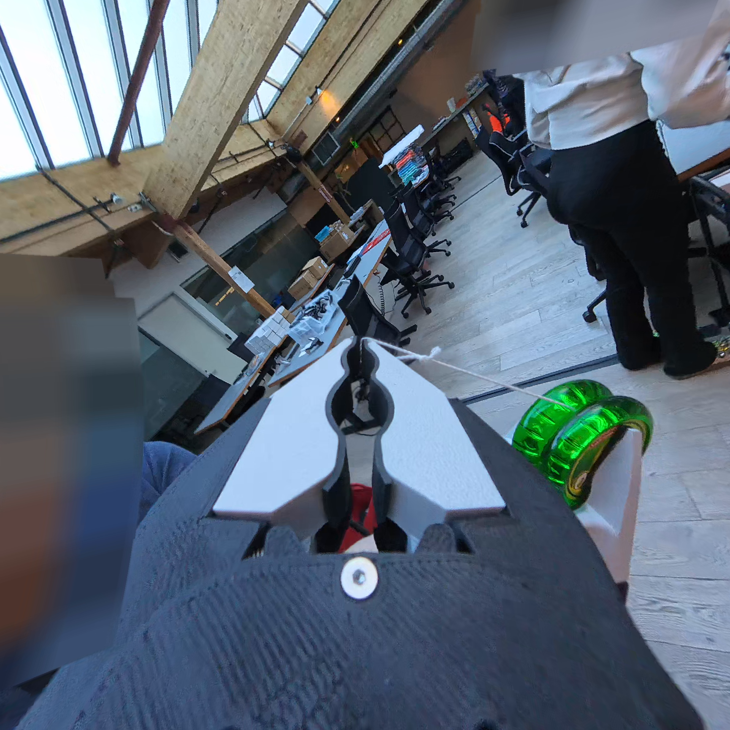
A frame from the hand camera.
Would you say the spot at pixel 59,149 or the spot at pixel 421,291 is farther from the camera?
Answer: The spot at pixel 59,149.
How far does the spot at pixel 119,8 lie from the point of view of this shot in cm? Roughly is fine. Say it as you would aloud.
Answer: Three hundred ninety-nine centimetres.
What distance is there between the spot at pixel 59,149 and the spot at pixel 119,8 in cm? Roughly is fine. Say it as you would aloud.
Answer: One hundred ninety-eight centimetres.
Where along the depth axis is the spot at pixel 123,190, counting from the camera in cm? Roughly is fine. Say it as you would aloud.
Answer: Four hundred forty-four centimetres.
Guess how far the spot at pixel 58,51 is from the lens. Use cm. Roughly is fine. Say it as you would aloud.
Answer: Three hundred sixty-three centimetres.
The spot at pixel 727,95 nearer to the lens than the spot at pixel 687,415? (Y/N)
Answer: Y.
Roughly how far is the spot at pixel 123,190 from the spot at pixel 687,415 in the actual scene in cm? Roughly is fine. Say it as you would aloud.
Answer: Six hundred thirty-seven centimetres.
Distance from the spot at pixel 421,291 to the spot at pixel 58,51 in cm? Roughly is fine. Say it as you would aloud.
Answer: Five hundred seventeen centimetres.
